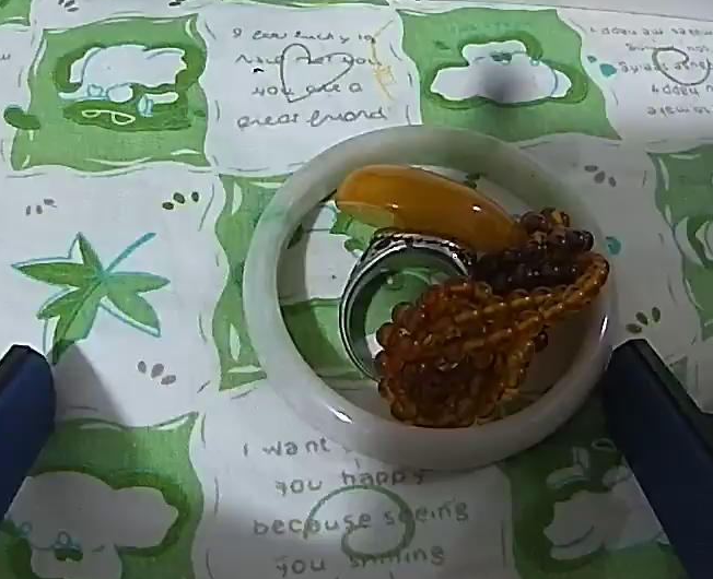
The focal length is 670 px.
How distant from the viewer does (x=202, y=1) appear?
15.5 cm

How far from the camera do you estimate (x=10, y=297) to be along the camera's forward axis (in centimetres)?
12.0

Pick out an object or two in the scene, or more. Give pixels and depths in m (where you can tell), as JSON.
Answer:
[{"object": "amber pendant", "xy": [427, 205], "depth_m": 0.115}, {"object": "pale bangle", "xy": [427, 296]}]

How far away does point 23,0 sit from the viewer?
0.15m

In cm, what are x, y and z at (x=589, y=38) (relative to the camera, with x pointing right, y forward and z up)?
(6.0, 15.5, 6.1)

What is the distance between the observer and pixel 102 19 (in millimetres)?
151

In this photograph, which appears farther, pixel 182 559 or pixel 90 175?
pixel 90 175

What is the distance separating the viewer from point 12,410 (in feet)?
0.31

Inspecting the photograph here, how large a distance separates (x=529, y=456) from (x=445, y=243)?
0.04 metres

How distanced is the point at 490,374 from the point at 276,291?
0.133 ft

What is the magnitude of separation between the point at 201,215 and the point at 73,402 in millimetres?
44

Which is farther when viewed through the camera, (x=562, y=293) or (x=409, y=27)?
(x=409, y=27)

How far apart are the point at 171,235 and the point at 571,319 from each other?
0.253 ft

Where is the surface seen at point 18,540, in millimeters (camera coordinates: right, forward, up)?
(-56, 100, -46)

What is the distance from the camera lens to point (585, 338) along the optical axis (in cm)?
11.4

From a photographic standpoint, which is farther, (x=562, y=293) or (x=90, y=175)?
(x=90, y=175)

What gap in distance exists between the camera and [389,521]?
0.11 meters

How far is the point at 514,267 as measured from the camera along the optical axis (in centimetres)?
11.0
